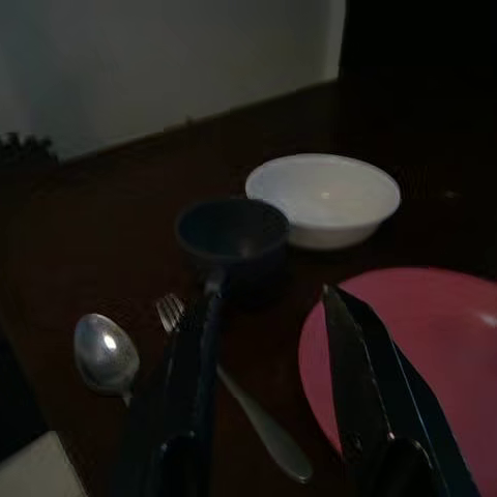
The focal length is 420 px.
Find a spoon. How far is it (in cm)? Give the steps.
Pixel: (104, 351)
Edge pixels: (91, 388), (120, 326)
Apparent size = √((120 - 91)² + (388 - 326)²) = 68 px
Actual size ≈ 5.3 cm
Distance = focal length · actual size / apparent size = 420 · 5.3 / 68 = 32.7 cm
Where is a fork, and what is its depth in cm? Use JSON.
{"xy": [284, 449], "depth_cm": 27.0}
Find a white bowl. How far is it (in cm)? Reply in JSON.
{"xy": [334, 199], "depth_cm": 47.6}
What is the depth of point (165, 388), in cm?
7.2
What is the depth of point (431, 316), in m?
0.35
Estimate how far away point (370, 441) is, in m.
0.07
